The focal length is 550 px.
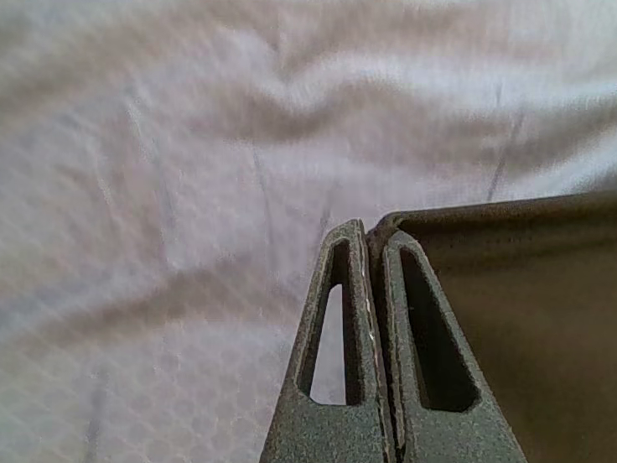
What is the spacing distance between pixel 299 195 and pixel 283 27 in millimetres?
86

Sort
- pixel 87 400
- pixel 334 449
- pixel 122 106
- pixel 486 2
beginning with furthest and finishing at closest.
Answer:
pixel 486 2 → pixel 122 106 → pixel 87 400 → pixel 334 449

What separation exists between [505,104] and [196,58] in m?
0.143

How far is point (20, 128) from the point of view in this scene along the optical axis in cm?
21.2

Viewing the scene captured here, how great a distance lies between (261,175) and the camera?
22.1 centimetres

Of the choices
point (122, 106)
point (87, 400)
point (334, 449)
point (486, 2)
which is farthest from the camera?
point (486, 2)

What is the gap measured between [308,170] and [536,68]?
13.5 cm

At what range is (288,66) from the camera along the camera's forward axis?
24.5 centimetres

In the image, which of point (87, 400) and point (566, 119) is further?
point (566, 119)

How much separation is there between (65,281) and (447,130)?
16.9 cm

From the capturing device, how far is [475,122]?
25.2cm

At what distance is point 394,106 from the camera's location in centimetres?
24.8

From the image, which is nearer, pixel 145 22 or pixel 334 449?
pixel 334 449

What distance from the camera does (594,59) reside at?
0.283 meters

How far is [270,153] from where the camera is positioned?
0.741ft

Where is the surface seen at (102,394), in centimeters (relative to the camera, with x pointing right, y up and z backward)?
(-6.8, -5.4, -17.8)

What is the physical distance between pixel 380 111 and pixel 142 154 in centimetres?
10.3

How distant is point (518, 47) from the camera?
277mm

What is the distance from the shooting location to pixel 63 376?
0.178 meters

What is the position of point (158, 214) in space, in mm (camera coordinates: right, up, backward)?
(-56, 6, -206)

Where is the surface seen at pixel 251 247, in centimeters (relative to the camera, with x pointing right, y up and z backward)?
(-2.1, -0.7, -20.8)
